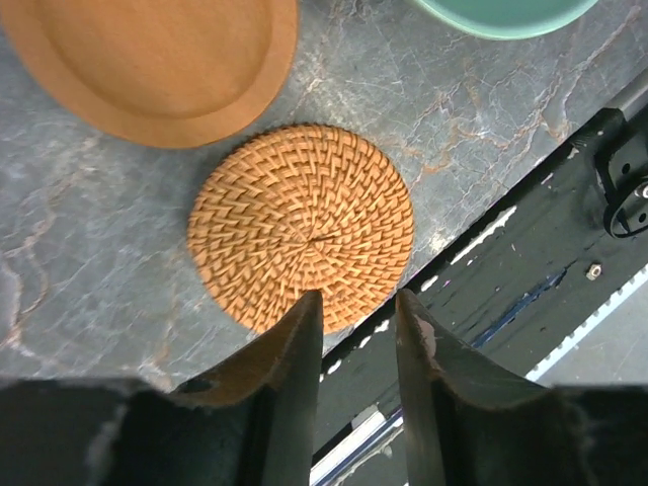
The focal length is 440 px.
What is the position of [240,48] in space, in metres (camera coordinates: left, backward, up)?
(0.029, -0.157, 0.069)

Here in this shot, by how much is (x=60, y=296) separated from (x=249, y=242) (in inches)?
2.96

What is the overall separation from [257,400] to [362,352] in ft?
0.583

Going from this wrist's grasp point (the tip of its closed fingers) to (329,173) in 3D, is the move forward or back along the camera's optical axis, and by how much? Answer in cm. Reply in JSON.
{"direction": "forward", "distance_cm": 3.6}

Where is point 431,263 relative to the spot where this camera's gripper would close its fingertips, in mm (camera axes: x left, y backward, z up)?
(-45, -78, 8)

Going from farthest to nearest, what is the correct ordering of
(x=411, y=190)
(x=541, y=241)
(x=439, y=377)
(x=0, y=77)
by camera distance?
(x=541, y=241)
(x=411, y=190)
(x=0, y=77)
(x=439, y=377)

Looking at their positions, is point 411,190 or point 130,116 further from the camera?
point 411,190

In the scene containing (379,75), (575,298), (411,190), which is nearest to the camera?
(379,75)

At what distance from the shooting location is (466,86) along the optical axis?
0.192 m

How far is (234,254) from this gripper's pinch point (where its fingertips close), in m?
0.063

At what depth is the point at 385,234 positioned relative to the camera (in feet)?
0.661

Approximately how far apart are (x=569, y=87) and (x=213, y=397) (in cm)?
22.1

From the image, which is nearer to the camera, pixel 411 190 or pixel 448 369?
pixel 448 369

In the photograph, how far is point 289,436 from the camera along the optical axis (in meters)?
0.076

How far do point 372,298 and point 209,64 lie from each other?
0.123m

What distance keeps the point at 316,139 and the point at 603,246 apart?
0.642ft

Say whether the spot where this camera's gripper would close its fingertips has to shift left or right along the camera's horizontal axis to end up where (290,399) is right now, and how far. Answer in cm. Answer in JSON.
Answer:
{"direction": "left", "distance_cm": 1.8}

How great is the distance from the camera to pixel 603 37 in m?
0.202

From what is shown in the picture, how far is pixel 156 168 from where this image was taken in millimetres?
170

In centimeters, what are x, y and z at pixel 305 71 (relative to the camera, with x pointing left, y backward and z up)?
(0.7, -17.1, 6.7)

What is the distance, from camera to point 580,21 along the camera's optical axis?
19.5 centimetres

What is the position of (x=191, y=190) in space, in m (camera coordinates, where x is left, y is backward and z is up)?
(0.051, -0.177, 0.020)

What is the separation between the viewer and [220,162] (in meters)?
0.176

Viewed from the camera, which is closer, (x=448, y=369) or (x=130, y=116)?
(x=448, y=369)

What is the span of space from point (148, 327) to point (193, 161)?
2.97 inches

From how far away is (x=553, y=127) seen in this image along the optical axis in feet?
0.699

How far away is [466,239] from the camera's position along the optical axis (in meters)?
0.226
